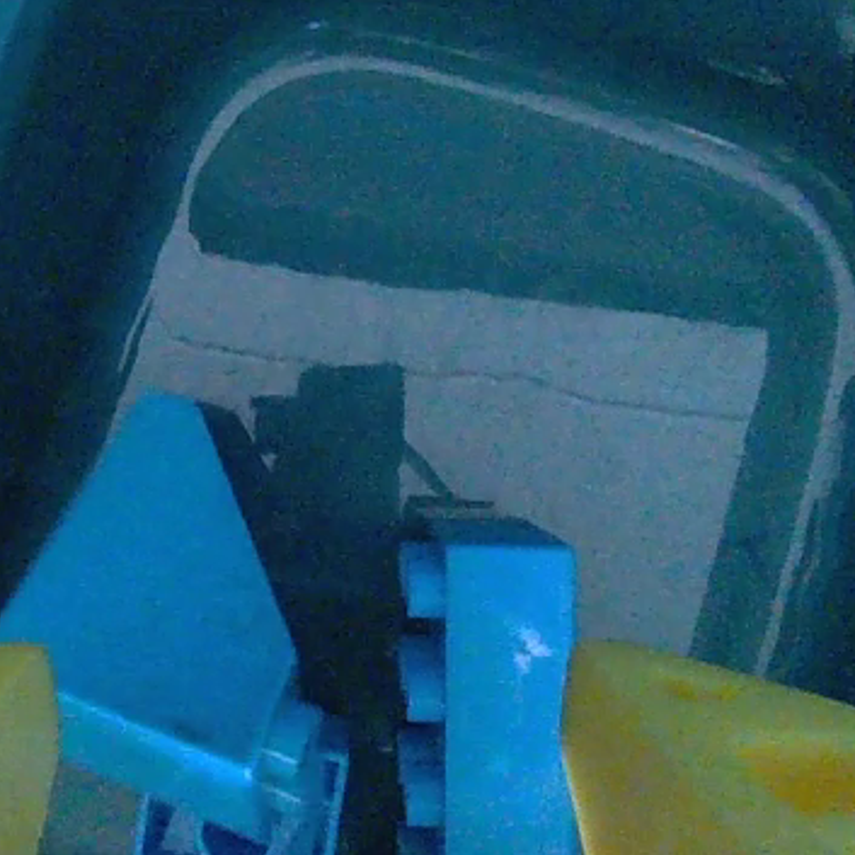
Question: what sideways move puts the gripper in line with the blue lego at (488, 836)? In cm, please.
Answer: right: 2.7 centimeters

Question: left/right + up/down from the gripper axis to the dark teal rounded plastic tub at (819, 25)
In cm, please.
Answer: right: 7.5 centimeters; up: 5.2 centimeters

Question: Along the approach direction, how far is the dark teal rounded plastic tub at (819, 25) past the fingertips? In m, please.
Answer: approximately 0.075 meters

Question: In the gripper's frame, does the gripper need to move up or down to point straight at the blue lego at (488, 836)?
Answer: down

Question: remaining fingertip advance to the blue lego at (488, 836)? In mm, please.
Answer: approximately 24 millimeters

